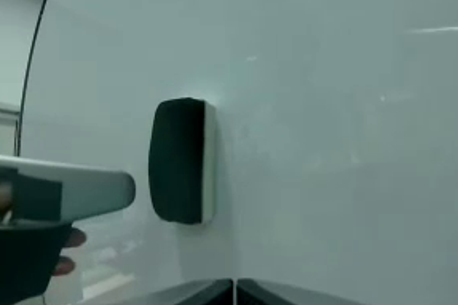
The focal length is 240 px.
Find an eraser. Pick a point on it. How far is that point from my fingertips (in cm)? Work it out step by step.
Where the fingertips would meet: at (214, 273), depth ≈ 10.7 cm
Eraser: at (181, 158), depth ≈ 20.3 cm
Ahead = object depth − fingertip depth = 20.3 − 10.7 = 9.6 cm
Right of the fingertips ≈ -3.4 cm
Down from the fingertips ≈ -5.4 cm
Distance = √(ahead² + right² + down²) = √(9.6² + (-3.4)² + (-5.4)²) = 11.5 cm
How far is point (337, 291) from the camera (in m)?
0.163
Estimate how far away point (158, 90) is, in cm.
25.9
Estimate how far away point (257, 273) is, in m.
0.193
